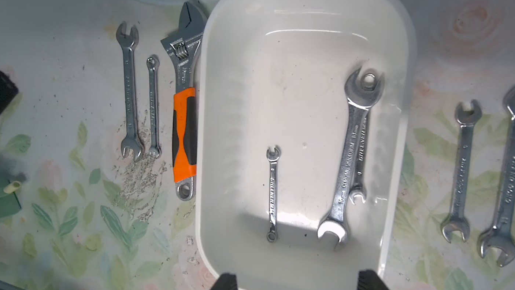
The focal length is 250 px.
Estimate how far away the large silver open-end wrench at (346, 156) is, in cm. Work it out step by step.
Real size ≈ 14.6 cm
Edge pixels: (329, 232), (364, 85)
Size in pixels = sqrt((364 - 329)^2 + (232 - 85)^2) = 151 px
Depth = focal length * real size / size in pixels = 250 * 14.6 / 151 = 24.2 cm
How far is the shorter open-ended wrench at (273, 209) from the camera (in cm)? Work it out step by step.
Real size ≈ 9.6 cm
Edge pixels: (273, 150), (273, 242)
Size in pixels = 242 - 150 = 92 px
Depth = focal length * real size / size in pixels = 250 * 9.6 / 92 = 26.1 cm
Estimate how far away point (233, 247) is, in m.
0.255
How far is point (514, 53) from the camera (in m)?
0.214
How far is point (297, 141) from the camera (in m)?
0.262
